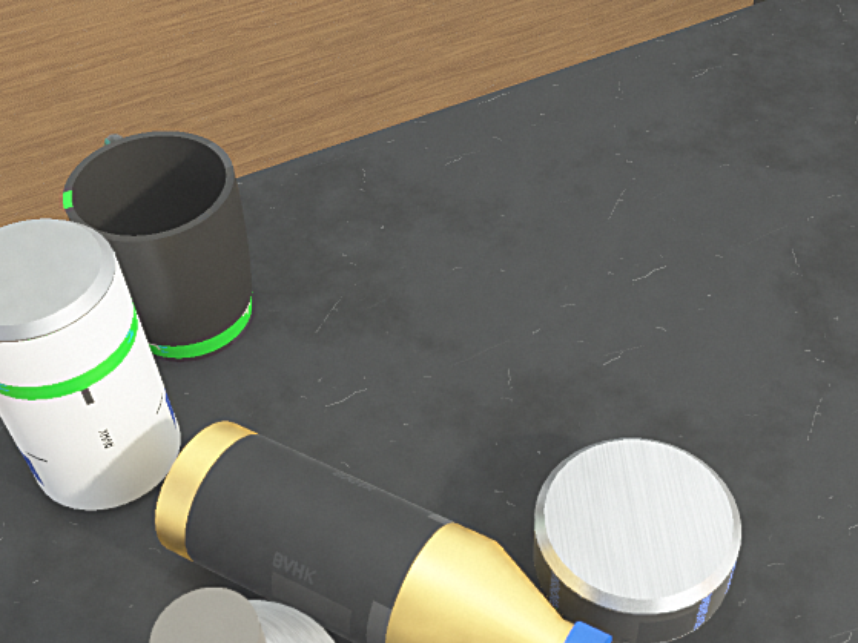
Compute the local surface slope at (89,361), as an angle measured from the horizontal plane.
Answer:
90°
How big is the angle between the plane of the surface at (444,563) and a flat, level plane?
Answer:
1°
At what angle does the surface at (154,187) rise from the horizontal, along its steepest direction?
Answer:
87°
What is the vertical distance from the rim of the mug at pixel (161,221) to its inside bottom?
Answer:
0.08 metres
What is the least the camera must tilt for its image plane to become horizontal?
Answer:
43°
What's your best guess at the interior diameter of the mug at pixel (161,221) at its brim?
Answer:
0.07 metres
